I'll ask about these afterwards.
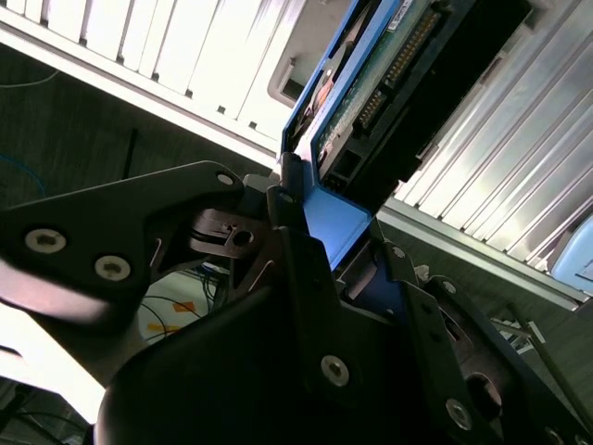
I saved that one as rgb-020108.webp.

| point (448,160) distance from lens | 17.9 in |
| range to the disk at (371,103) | 4.7 in |
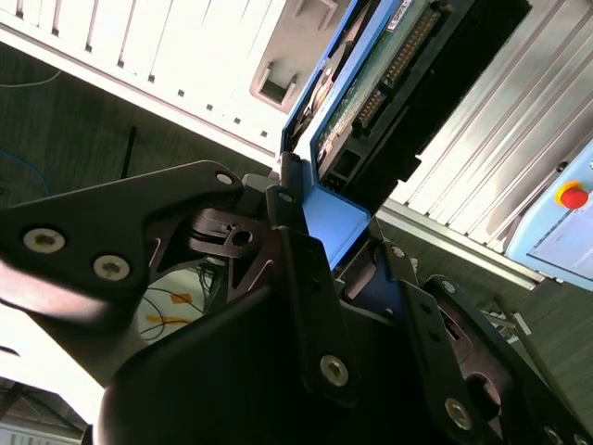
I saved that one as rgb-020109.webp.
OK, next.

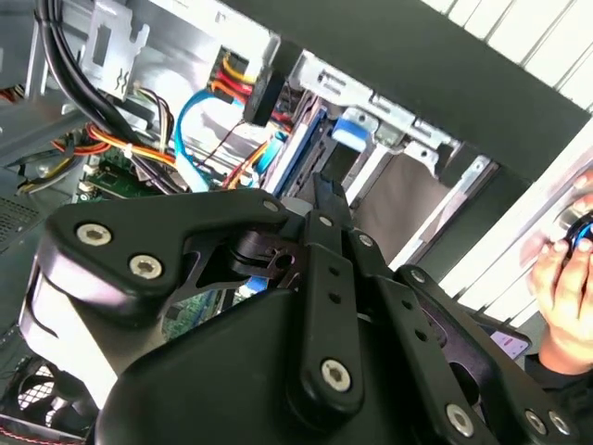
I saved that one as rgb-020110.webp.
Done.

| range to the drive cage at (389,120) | 6.3 in |
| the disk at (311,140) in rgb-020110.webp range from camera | 7.4 in |
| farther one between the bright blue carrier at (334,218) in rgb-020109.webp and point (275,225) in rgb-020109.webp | the bright blue carrier at (334,218) in rgb-020109.webp |
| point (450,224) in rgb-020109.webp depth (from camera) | 22.7 in |
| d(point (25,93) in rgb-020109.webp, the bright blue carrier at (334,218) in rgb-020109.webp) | 61.2 in |
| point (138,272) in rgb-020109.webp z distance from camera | 2.8 in |
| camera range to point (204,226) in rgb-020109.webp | 4.3 in |
